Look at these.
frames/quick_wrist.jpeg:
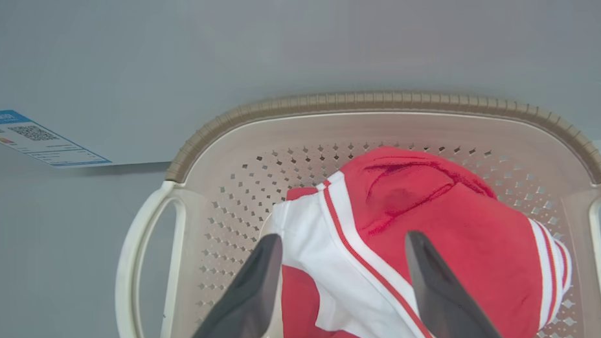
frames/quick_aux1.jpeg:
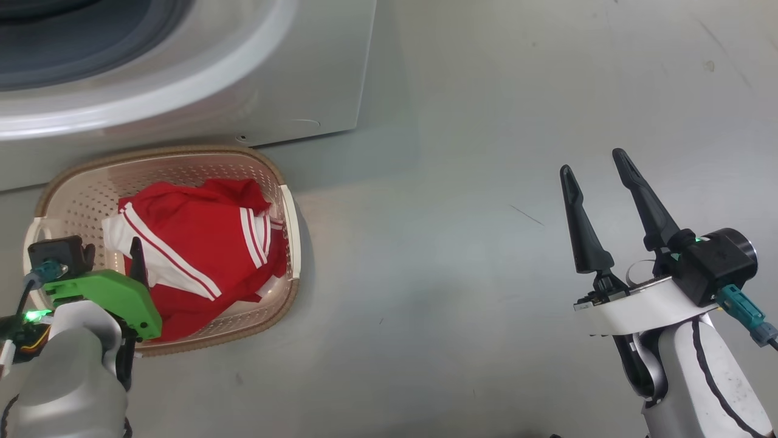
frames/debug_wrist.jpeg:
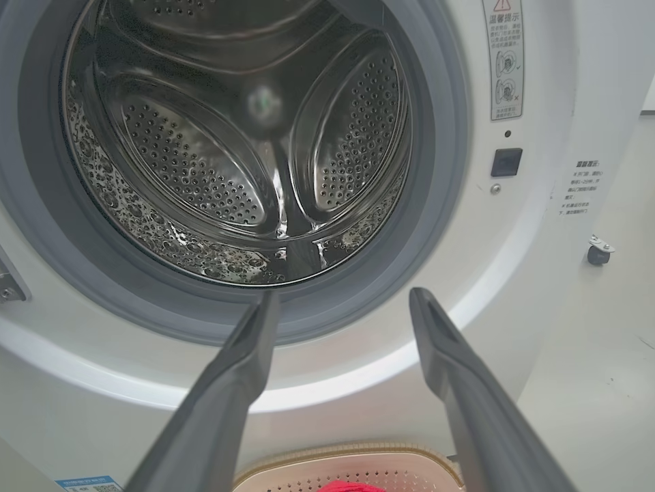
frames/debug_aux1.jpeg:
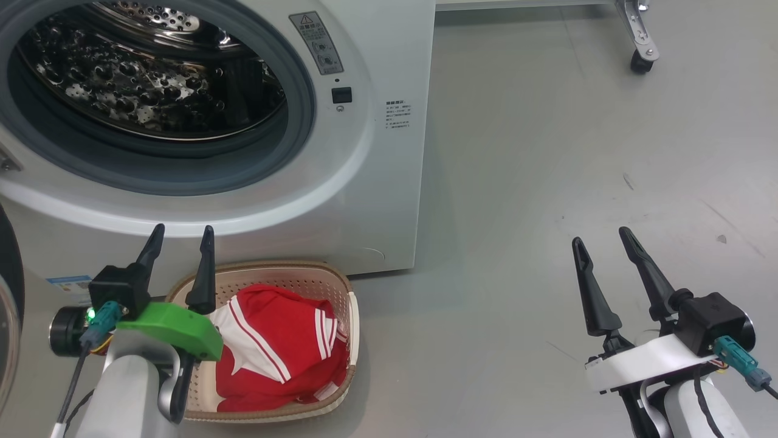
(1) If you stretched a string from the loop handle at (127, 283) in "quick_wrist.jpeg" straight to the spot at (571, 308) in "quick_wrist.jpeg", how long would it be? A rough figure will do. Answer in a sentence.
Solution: Measured point to point, the loop handle at (127, 283) in "quick_wrist.jpeg" and the spot at (571, 308) in "quick_wrist.jpeg" are 0.26 metres apart.
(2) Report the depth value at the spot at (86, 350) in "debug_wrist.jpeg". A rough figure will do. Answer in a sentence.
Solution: From the look of it, the spot at (86, 350) in "debug_wrist.jpeg" is 0.28 metres from the camera.
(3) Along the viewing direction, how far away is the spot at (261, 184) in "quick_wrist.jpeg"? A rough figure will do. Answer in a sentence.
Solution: In camera coordinates, the spot at (261, 184) in "quick_wrist.jpeg" has a depth of 0.26 metres.
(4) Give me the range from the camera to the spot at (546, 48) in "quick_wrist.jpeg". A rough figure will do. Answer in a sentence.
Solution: The distance from the camera to the spot at (546, 48) in "quick_wrist.jpeg" is 0.18 metres.
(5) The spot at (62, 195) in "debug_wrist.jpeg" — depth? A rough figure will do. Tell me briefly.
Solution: The depth of the spot at (62, 195) in "debug_wrist.jpeg" is 0.24 metres.
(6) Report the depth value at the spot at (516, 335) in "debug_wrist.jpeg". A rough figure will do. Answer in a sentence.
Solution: The scene depth at the spot at (516, 335) in "debug_wrist.jpeg" is 0.30 metres.
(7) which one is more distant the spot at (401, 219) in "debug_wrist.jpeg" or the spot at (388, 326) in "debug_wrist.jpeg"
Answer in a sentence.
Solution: Given the spot at (401, 219) in "debug_wrist.jpeg" and the spot at (388, 326) in "debug_wrist.jpeg", the farther one from the lens is the spot at (388, 326) in "debug_wrist.jpeg".
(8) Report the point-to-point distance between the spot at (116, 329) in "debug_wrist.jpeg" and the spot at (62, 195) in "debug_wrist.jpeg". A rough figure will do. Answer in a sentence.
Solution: Between the spot at (116, 329) in "debug_wrist.jpeg" and the spot at (62, 195) in "debug_wrist.jpeg", the distance is 0.11 metres.
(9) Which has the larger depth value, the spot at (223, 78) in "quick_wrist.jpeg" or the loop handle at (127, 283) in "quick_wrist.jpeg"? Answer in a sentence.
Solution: Of the two, the spot at (223, 78) in "quick_wrist.jpeg" and the loop handle at (127, 283) in "quick_wrist.jpeg", the farther is the spot at (223, 78) in "quick_wrist.jpeg".
